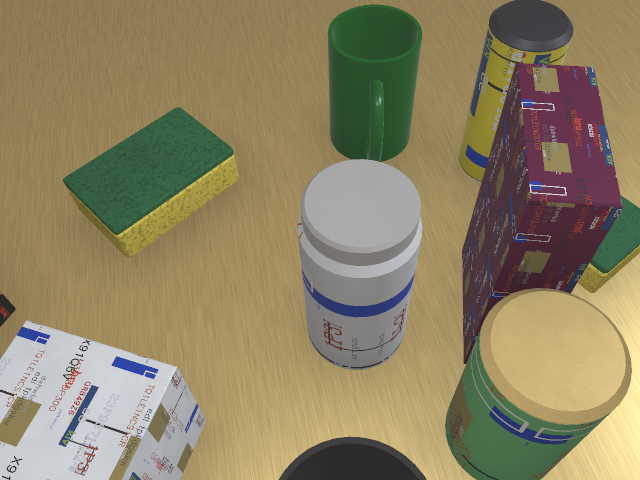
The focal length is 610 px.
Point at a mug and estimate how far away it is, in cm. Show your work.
Location: (373, 80)
Edge pixels: (329, 83), (415, 83)
Size in the image = 415 − 329 = 86 px
Actual size ≈ 6.4 cm
Depth = focal length × actual size / size in the image = 610 × 6.4 / 86 = 45.4 cm
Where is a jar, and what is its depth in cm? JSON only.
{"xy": [358, 260], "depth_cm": 28.9}
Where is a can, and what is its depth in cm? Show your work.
Location: (535, 385)
Edge pixels: (479, 333), (581, 440)
Size in the image = √((581 − 479)² + (440 − 333)²) = 148 px
Actual size ≈ 6.6 cm
Depth = focal length × actual size / size in the image = 610 × 6.6 / 148 = 27.2 cm
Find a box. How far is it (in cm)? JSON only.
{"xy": [539, 192], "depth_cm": 25.8}
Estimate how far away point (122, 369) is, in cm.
31.1
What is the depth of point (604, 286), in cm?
42.6
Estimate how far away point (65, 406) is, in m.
0.300
